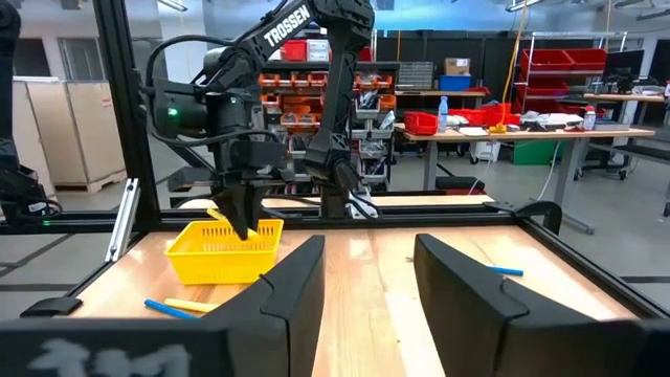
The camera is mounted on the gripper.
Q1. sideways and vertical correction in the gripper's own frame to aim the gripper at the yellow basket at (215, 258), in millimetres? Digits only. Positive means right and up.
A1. -176, -191

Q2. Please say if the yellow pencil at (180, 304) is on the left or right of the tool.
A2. left

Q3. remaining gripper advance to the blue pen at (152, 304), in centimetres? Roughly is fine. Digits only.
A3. 25

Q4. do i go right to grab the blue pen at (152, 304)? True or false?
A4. false

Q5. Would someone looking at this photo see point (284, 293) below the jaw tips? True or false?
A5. true

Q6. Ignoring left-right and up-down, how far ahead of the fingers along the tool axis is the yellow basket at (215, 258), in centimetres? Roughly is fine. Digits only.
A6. 30

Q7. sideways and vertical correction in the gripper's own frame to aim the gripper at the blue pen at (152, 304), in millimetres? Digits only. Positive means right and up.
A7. -248, -232

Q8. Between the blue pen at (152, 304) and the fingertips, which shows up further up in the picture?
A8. the fingertips

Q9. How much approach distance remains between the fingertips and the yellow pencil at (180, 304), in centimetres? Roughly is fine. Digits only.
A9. 25

